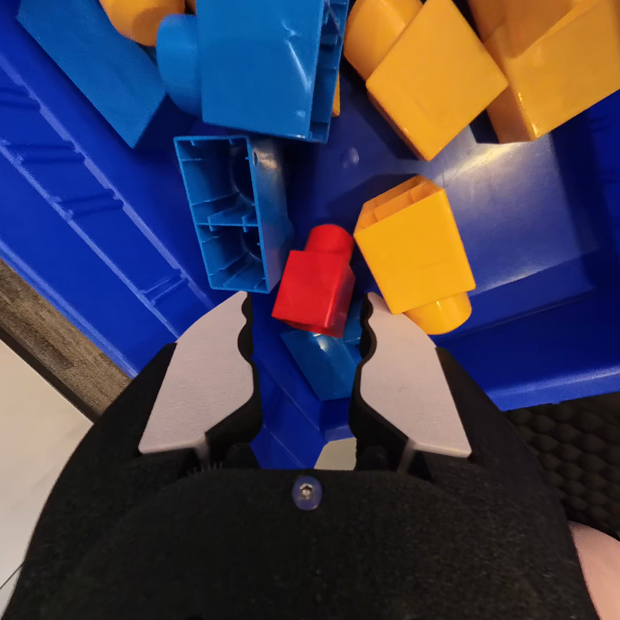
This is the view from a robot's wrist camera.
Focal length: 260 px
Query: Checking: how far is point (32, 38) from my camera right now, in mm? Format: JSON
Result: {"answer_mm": 118}
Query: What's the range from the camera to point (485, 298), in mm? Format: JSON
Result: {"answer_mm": 158}
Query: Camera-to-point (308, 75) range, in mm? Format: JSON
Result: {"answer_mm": 75}
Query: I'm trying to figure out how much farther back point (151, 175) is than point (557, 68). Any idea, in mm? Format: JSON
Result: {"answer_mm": 61}
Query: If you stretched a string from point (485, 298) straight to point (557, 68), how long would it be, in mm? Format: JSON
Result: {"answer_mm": 106}
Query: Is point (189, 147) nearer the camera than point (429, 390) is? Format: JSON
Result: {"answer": false}
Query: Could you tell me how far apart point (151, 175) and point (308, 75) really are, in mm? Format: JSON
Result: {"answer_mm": 112}
